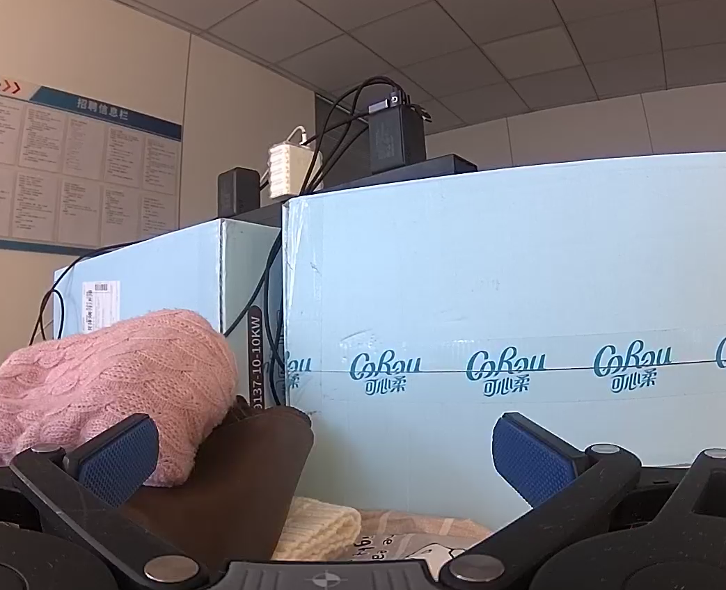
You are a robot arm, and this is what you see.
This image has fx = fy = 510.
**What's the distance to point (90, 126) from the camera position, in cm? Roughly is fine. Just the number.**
211

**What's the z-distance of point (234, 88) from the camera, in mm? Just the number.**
2884

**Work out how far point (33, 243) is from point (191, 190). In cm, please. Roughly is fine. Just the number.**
95

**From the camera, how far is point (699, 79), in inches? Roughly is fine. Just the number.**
121

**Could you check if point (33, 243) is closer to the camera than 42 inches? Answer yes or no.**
No.

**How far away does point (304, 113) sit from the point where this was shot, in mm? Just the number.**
3420

